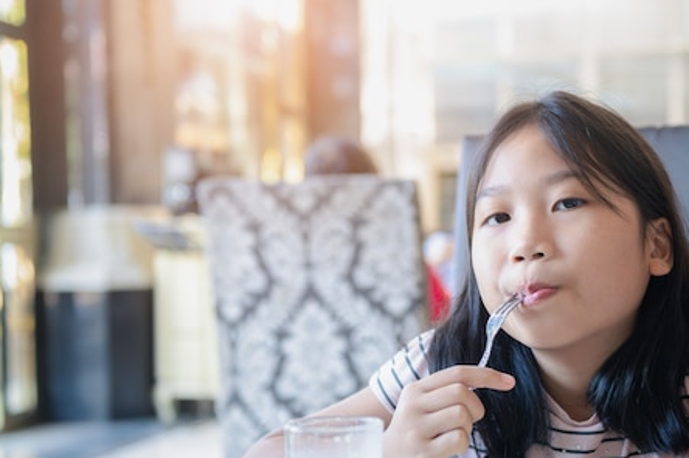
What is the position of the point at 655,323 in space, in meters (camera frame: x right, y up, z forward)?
(0.30, -0.09, 1.02)

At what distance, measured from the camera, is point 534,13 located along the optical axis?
28.3 feet

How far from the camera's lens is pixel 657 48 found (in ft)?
27.1

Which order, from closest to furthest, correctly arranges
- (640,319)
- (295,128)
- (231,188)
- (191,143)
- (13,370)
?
1. (640,319)
2. (231,188)
3. (13,370)
4. (191,143)
5. (295,128)

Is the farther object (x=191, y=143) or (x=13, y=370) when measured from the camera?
(x=191, y=143)

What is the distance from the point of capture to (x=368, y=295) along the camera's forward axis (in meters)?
2.50

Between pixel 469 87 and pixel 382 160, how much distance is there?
3.53 ft

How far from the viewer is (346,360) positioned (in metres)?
2.55

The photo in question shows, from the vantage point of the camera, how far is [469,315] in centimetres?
110

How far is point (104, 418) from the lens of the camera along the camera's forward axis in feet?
16.8

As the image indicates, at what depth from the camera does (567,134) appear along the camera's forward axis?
0.98 m

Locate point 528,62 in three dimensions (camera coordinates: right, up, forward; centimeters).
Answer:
(146, 132, 858)

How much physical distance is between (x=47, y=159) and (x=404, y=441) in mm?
4773

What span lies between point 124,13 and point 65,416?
204 centimetres

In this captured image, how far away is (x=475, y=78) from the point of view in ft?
28.4

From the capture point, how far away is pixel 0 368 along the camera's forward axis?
4.88 metres

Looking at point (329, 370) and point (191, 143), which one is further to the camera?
point (191, 143)

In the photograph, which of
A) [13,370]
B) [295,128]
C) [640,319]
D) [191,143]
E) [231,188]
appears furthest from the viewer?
[295,128]

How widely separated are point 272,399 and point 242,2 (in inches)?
191

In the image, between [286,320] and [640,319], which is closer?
[640,319]

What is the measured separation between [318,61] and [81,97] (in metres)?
2.75

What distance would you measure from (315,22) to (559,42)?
200 centimetres

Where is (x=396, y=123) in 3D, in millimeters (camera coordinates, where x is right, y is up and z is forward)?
(407, 823, 8460)
